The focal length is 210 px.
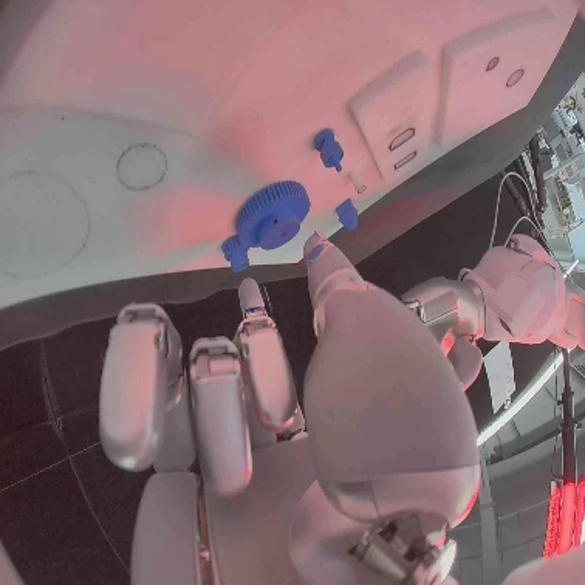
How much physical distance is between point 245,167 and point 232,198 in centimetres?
2.4

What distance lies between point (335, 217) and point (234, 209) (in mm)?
145

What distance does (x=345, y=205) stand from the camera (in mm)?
220

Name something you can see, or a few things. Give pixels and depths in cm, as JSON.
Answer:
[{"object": "gear", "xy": [270, 222], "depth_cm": 15.3}]

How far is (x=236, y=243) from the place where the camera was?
0.581 ft

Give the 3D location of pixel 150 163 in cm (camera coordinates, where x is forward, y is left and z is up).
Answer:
(7.8, 6.5, 4.8)

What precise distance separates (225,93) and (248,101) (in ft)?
0.039

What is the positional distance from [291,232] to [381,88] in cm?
11.1

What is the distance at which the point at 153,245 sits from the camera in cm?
12.9

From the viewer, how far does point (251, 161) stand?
0.378 feet

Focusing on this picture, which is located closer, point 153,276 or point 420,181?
point 153,276

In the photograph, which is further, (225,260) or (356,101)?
(225,260)

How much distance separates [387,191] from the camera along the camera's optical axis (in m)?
0.246

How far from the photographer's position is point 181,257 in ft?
0.534

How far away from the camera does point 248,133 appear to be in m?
0.096

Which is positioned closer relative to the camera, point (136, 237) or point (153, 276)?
point (136, 237)

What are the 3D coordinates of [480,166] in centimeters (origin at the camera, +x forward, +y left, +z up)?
(28.7, -37.1, 21.7)

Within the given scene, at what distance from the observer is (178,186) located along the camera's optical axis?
0.101m
